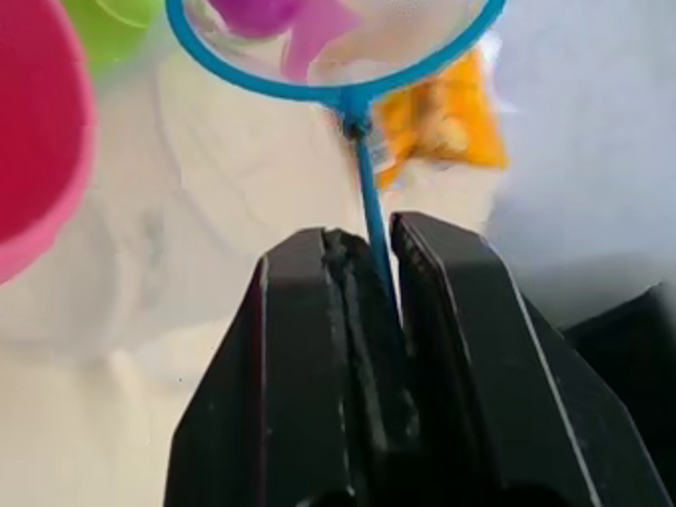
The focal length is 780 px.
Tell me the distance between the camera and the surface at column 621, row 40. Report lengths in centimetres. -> 72.5
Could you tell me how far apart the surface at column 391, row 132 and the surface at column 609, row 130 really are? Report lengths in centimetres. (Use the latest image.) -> 31.9
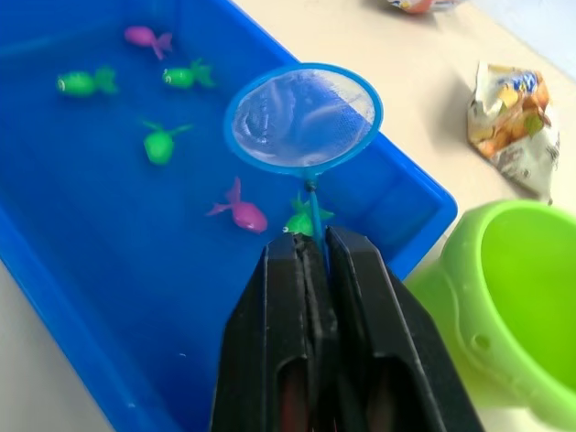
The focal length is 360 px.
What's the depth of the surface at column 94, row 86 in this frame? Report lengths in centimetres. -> 25.9
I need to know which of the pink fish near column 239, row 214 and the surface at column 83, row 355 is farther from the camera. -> pink fish near column 239, row 214
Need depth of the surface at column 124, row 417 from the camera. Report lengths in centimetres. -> 11.5
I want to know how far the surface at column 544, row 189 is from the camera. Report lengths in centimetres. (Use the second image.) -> 33.8
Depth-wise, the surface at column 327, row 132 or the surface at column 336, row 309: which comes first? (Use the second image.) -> surface at column 336, row 309
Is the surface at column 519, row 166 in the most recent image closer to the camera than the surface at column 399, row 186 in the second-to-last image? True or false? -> True
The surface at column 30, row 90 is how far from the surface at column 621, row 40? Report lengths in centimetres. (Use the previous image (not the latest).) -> 63.6
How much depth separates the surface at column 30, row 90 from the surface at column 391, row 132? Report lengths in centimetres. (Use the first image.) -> 33.6
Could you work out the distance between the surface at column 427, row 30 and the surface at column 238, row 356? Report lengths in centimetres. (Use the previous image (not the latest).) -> 11.4
